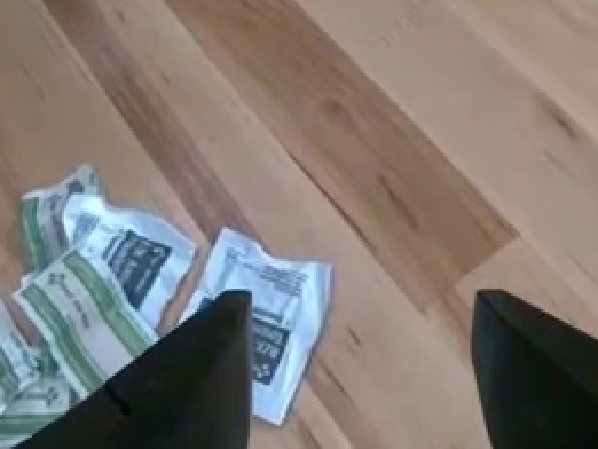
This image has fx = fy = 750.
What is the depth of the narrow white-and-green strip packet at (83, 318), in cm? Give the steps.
Actual size ≈ 3.4 cm
Edges: (46, 345), (123, 292)
Size in pixels = √((123 − 46)² + (345 − 292)²) = 93 px
Depth = focal length × actual size / size in pixels = 750 × 3.4 / 93 = 27.4 cm
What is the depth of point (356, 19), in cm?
30.8
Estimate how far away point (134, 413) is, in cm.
6.9
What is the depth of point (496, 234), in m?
0.257
